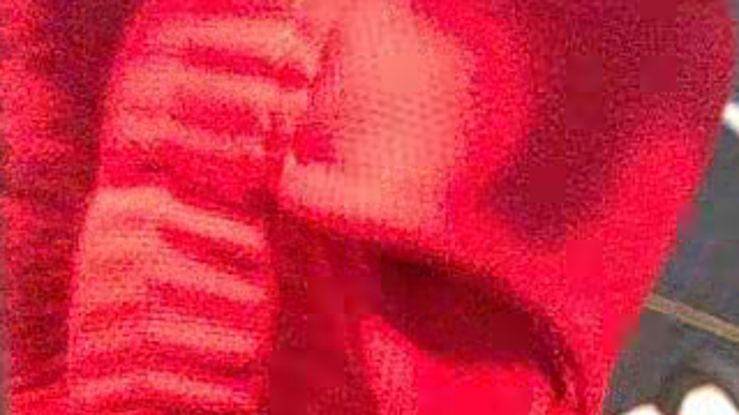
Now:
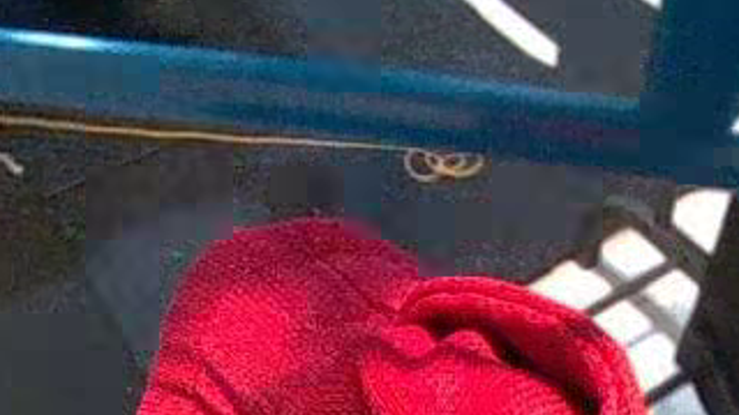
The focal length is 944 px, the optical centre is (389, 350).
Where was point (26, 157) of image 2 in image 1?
hidden
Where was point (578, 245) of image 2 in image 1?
[661, 392]
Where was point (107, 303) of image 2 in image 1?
hidden
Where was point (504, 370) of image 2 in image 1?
on the gripper
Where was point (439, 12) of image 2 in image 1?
hidden
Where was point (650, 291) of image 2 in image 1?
out of view
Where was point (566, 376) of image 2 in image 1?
on the gripper
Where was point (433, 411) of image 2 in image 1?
on the gripper
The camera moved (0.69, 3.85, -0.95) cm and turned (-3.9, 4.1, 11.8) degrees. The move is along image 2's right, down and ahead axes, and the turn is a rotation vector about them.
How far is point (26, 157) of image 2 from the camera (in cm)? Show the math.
Same point in image 1: hidden, so can't triangulate
Estimated depth ≈ 118.7 cm
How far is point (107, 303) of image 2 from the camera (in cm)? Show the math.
Same point in image 1: hidden, so can't triangulate
Estimated depth ≈ 102.2 cm
